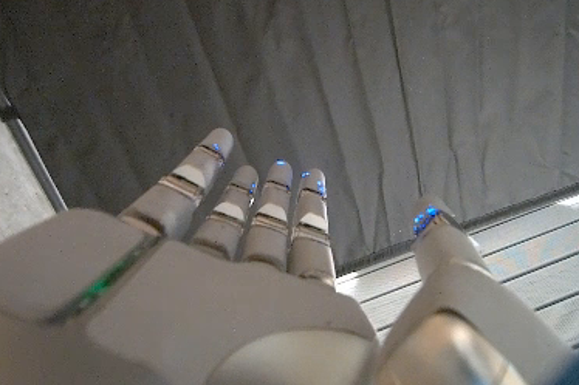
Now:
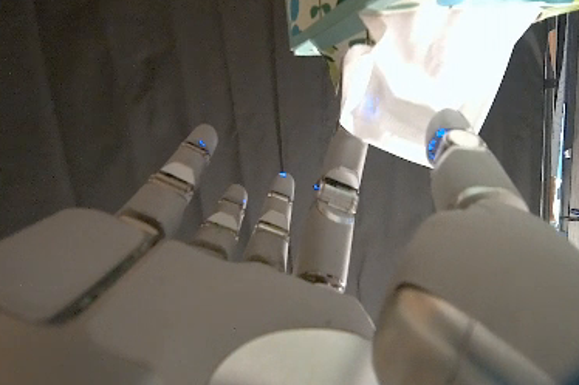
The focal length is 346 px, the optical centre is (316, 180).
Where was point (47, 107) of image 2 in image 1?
[198, 50]
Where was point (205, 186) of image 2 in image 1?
[331, 96]
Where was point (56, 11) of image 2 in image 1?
out of view
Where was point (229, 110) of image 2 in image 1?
[344, 17]
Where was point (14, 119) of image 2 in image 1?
[178, 66]
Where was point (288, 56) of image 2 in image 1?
out of view
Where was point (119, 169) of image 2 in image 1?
[261, 93]
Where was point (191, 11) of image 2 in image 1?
out of view
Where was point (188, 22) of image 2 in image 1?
out of view
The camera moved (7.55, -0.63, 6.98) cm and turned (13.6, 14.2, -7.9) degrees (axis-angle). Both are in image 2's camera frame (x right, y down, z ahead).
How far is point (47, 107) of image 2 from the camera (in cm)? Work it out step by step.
Same point in image 1: (198, 50)
Lens distortion: small, but non-square pixels can throw off triangulation
Depth ~ 57.6 cm
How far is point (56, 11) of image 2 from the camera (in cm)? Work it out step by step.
Same point in image 1: out of view, so can't triangulate
Depth ~ 56.5 cm
